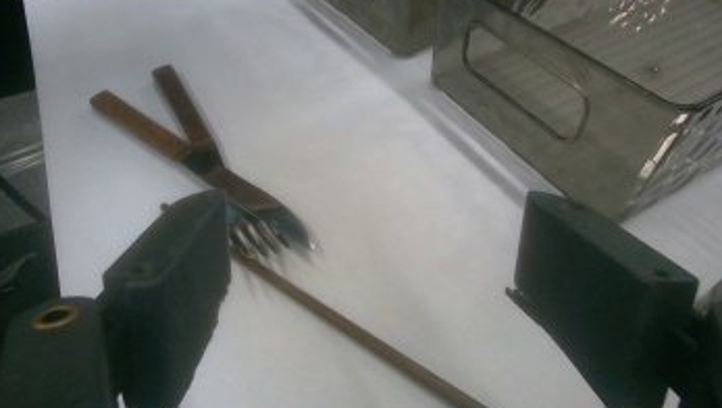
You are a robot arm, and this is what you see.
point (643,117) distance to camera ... 18.4 cm.
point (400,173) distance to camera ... 25.9 cm.
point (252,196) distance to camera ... 24.3 cm.
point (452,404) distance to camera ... 18.2 cm.
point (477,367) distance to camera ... 19.1 cm.
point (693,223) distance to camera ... 23.3 cm.
